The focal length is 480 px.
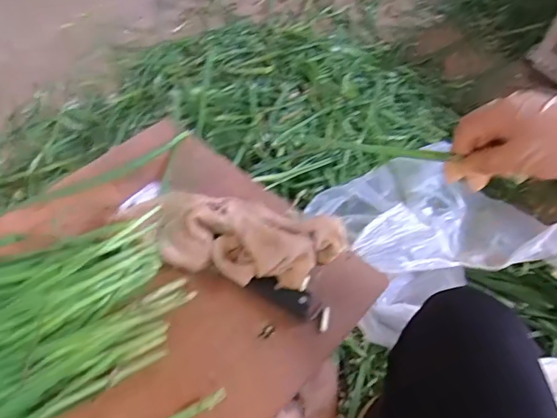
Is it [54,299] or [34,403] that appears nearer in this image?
[34,403]

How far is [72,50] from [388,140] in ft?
3.292

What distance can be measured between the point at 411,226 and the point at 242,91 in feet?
1.639

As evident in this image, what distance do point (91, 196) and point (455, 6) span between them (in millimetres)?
1577

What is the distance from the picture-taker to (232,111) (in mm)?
1025

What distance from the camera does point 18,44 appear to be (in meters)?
1.419

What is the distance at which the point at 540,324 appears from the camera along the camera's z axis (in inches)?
29.87

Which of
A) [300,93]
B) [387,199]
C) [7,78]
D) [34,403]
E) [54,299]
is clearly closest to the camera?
[34,403]

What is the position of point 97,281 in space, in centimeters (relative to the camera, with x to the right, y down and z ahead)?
(-18.9, 7.6, 50.8)

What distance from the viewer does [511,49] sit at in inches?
60.64

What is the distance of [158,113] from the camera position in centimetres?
109.4

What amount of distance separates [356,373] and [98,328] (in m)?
0.506

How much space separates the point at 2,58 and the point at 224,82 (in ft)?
2.395

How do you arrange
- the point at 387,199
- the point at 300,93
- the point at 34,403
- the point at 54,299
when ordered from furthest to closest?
the point at 300,93 → the point at 387,199 → the point at 54,299 → the point at 34,403

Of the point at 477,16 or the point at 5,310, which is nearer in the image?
the point at 5,310

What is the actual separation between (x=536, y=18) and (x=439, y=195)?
46.60 inches

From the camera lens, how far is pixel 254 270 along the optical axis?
0.511 metres

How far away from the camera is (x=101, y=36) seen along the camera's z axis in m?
1.460

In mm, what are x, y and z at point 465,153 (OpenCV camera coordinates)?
(165, -49, 416)

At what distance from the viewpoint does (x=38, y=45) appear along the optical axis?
1.431 meters

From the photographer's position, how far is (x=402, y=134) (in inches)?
42.79

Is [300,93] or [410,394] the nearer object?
[410,394]

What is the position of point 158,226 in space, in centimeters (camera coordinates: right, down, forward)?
(-13.4, 1.9, 54.0)
